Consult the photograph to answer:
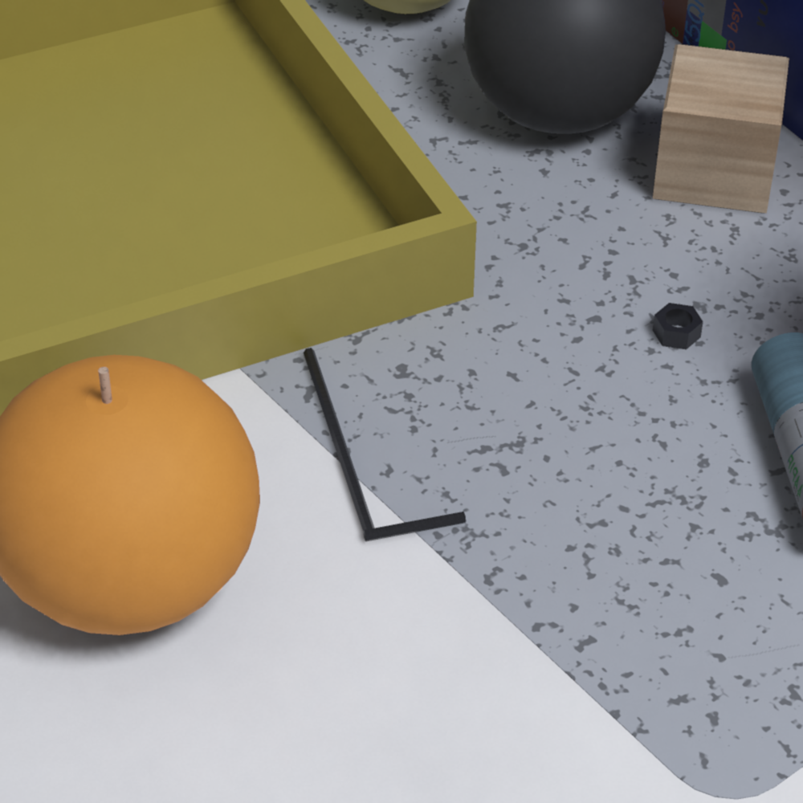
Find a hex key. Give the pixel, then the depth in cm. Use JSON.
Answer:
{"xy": [352, 476], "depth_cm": 58.9}

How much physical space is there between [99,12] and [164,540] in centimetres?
28.9

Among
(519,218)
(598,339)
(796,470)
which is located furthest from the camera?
(519,218)

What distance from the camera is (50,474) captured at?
509mm

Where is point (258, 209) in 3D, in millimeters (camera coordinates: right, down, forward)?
(-46, -62, 674)

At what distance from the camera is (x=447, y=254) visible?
2.073ft

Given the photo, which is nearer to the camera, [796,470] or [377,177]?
[796,470]

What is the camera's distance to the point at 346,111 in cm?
68.3

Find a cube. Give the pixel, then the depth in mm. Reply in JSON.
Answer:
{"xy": [720, 128], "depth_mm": 659}

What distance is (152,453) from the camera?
51.1 centimetres

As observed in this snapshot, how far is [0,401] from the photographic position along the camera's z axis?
0.592 meters

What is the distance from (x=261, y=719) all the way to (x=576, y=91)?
24.5cm

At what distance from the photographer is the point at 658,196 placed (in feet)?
2.239

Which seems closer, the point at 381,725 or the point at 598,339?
the point at 381,725

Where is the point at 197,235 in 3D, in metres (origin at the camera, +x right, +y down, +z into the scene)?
(-0.065, -0.053, 0.664)

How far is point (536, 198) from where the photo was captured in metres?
0.684

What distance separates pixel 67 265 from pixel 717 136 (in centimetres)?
20.9

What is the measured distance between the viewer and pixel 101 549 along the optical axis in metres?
0.507
